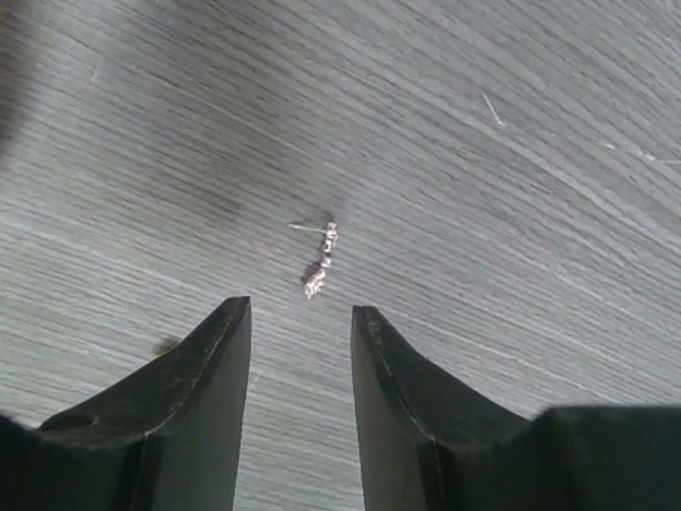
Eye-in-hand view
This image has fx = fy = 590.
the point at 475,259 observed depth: 8 inches
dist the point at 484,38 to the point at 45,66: 4 inches
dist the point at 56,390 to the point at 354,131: 5 inches
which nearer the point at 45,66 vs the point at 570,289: the point at 45,66
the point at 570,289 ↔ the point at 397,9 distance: 5 inches
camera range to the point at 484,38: 6 inches
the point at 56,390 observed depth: 7 inches
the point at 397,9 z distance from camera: 6 inches
